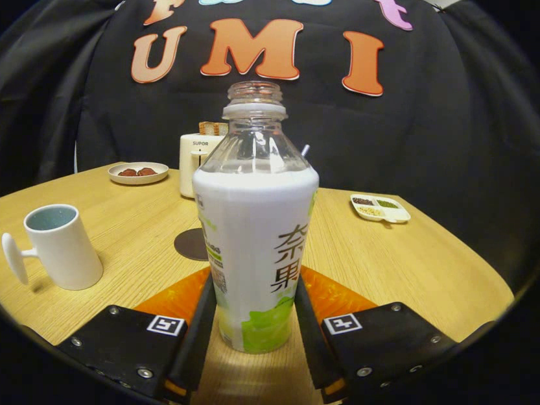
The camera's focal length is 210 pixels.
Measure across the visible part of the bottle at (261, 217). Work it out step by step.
Real size ≈ 4.9 cm
Opposite edges: (197, 205), (308, 227)
Size in pixels = √((308 − 197)² + (227 − 205)²) = 113 px
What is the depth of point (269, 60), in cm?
55.8
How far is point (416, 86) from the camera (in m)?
0.500
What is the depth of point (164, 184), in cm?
51.4
